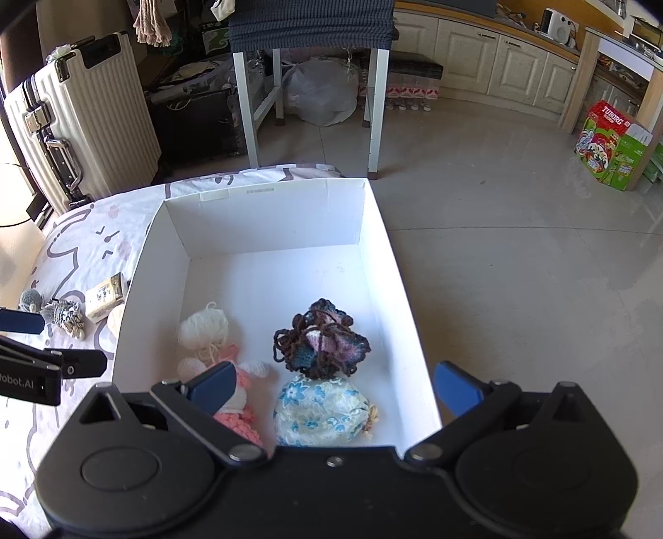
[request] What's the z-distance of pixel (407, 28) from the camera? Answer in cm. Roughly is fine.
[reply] 100 cm
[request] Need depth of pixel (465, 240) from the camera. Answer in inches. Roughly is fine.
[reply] 27 in
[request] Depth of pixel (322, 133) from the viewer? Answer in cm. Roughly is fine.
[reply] 99 cm
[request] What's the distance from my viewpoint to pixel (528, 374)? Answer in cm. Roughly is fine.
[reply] 50 cm
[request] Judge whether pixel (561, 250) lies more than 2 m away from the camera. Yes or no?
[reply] no
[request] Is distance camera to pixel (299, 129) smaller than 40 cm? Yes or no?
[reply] no
